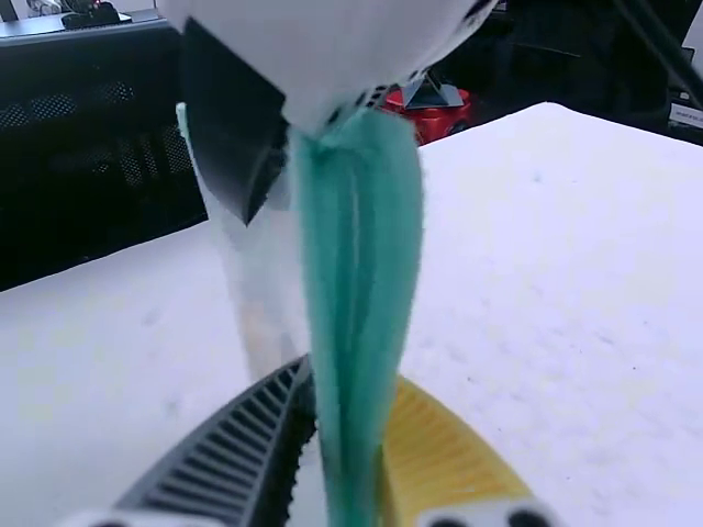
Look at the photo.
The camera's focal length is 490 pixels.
Q: In this picture, how far from the camera is point <523, 182>?
A: 50.0 centimetres
Q: which is deeper point <155, 352> or point <47, 490>
A: point <155, 352>
Q: what is distance of point <82, 109> to the camera
A: 52.1 centimetres
Q: 20 centimetres — is point <87, 456> closer than that to the camera? Answer yes or no.
A: no
Q: distance camera point <613, 434>
A: 27.5 centimetres
Q: Determine the distance from point <82, 109> to point <471, 376>.
A: 47.3 centimetres
